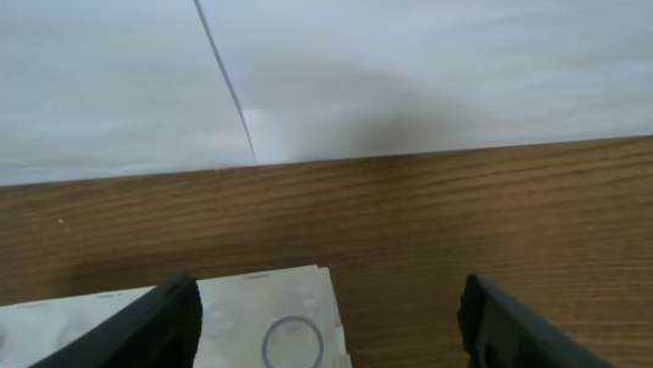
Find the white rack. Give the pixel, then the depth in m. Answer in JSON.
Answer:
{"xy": [240, 310], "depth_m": 0.156}

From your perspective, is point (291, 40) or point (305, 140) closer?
point (291, 40)

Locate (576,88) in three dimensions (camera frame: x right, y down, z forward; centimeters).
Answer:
(16.8, -6.4, 26.3)

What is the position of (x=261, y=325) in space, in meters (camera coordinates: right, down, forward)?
(-0.025, 0.054, 0.152)

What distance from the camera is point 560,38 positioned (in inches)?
9.06

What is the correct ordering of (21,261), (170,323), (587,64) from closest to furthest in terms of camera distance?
(170,323)
(587,64)
(21,261)

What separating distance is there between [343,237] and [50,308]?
167 millimetres

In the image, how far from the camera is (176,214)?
0.291 metres

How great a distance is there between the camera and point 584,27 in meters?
0.225

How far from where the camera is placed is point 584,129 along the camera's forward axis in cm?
29.3

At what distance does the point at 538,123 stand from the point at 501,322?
0.255m

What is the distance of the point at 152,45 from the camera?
22.2 centimetres

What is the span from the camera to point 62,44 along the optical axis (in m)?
0.220

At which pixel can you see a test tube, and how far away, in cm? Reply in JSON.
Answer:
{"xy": [292, 345], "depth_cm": 14.8}

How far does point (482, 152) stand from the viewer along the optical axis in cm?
30.2

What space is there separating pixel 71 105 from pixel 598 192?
1.185 feet

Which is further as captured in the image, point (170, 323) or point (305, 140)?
point (305, 140)

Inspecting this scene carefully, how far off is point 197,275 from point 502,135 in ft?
0.788

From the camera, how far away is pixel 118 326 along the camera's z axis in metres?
0.070
